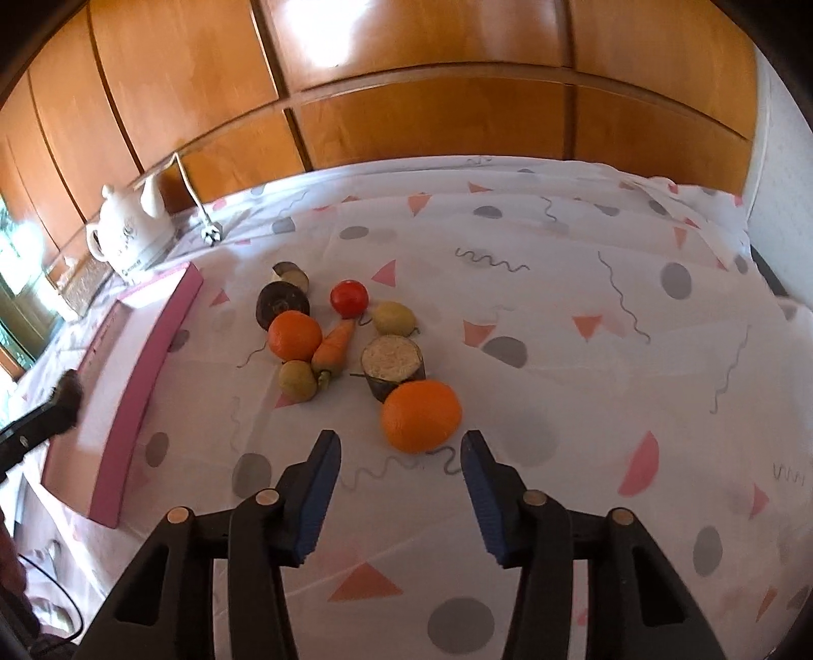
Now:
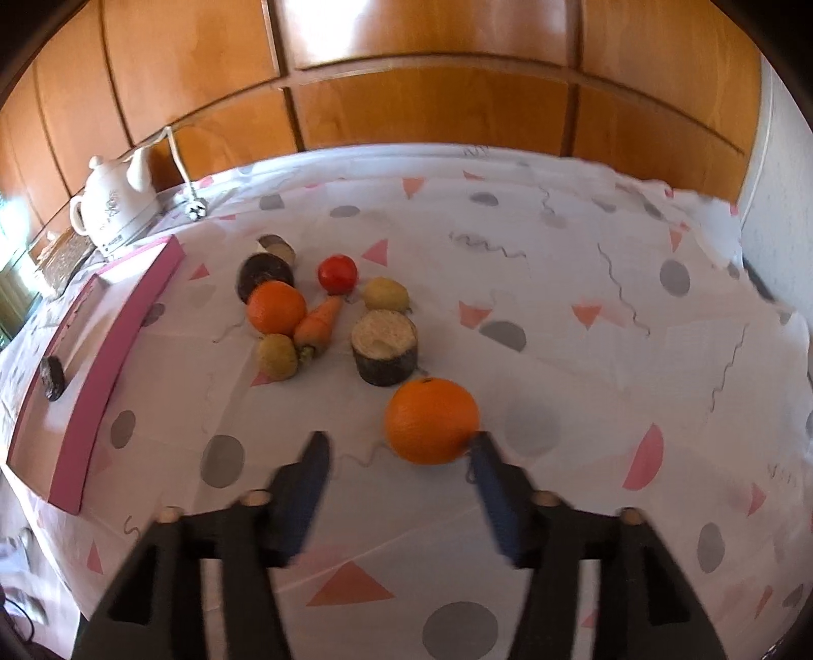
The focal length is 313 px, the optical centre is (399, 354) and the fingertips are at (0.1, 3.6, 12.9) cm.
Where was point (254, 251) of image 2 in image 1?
[270, 279]
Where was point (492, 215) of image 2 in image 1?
[495, 227]
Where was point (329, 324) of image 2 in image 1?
[342, 349]
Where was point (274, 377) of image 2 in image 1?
[295, 400]
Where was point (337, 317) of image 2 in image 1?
[350, 341]
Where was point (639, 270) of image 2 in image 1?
[640, 275]
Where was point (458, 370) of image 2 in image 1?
[461, 389]
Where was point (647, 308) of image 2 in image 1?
[648, 314]
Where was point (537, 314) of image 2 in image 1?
[538, 327]
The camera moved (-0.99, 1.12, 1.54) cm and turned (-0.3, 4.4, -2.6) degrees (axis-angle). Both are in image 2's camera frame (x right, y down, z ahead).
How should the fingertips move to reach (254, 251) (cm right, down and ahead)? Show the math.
Match in image 1: (270, 279)
Lens distortion: too large to triangulate
Depth by eye ≈ 26.5 cm
Right of the camera ≈ -13.9 cm
Down from the camera ≈ -9.9 cm
Offset = (right, down, depth) − fingertips = (-13.9, -9.9, 26.5) − (0.1, 3.6, 12.9) = (-14.0, -13.5, 13.6) cm
Is that point where the fingertips would close? no
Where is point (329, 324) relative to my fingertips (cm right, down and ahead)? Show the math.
Match in image 1: (342, 349)
Lens distortion: small
With the camera's turn undone = (342, 349) rotated by (0.3, -4.4, 2.6) degrees = (317, 344)
Shift in y = 344 − 324 = 20 px
Pixels from centre = 344 − 354 = -10 px
Depth = (focal length × move down − pixels from centre × move ahead) / shift = (313 × 1.12 − (-10) × 1.54) / 20 = (350.56 − (-15.4)) / 20 = 365.96 / 20 = 18.3 cm
Right of the camera = (x − centre x) × depth / focal length = (329 − 399) × 18.3 / 313 = -4.1 cm
Down from the camera = (y − centre y) × depth / focal length = (324 − 354) × 18.3 / 313 = -1.8 cm
Offset = (right, down, depth) − fingertips = (-4.1, -1.8, 18.3) − (0.1, 3.6, 12.9) = (-4.2, -5.4, 5.4) cm
Is that point where the fingertips would close? no
